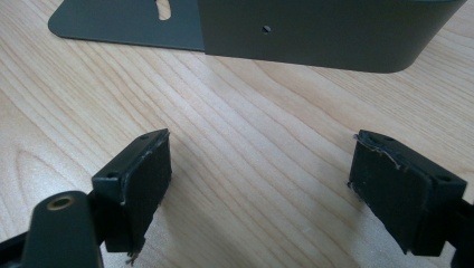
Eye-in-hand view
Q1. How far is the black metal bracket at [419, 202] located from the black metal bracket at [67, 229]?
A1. 85 mm

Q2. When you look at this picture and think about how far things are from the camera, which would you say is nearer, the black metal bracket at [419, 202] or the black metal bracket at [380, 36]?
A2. It looks like the black metal bracket at [419, 202] is nearer.

